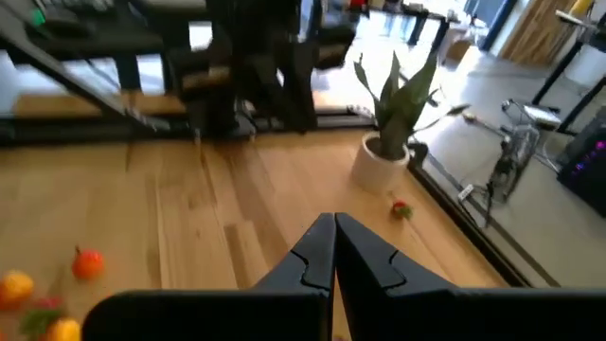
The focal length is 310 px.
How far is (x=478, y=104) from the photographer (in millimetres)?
3350

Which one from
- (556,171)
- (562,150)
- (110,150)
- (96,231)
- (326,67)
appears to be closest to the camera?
(326,67)

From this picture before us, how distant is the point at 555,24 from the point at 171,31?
5567 mm

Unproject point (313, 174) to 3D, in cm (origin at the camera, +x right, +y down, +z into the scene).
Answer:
(0.9, 0.9, 58.8)

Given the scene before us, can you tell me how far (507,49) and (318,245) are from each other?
5.785 meters

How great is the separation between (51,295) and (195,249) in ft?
0.516

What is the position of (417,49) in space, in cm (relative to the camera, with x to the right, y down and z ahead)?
(139.9, -155.6, 394.1)

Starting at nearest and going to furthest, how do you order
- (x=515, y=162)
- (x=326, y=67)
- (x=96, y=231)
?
(x=326, y=67)
(x=96, y=231)
(x=515, y=162)

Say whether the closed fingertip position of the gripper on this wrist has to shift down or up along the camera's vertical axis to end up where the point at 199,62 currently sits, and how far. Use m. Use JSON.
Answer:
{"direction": "up", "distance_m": 0.107}

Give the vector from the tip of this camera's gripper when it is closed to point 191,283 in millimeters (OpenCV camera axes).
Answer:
(-157, 124, 272)

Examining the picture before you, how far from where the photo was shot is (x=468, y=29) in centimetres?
408.7

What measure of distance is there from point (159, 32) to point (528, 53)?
5.581 m

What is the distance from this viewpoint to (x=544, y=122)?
3.003m

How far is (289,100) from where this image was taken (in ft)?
0.898

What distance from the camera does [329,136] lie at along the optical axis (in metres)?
0.702

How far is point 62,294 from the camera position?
1.118ft

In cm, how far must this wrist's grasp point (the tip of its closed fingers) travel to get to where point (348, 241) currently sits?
2.8

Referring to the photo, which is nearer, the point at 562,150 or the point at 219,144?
the point at 219,144

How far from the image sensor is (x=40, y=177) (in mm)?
453

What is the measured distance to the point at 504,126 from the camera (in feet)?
9.995

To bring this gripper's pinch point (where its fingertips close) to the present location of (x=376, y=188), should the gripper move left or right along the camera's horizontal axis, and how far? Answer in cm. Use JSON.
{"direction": "right", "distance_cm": 11.7}

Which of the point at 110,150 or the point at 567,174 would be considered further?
the point at 567,174

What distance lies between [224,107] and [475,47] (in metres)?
5.710

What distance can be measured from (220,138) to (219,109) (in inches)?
2.29

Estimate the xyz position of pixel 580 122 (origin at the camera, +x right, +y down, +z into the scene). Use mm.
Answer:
(2685, -467, 2990)

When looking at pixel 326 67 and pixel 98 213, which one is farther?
pixel 98 213

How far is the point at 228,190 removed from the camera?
51.2cm
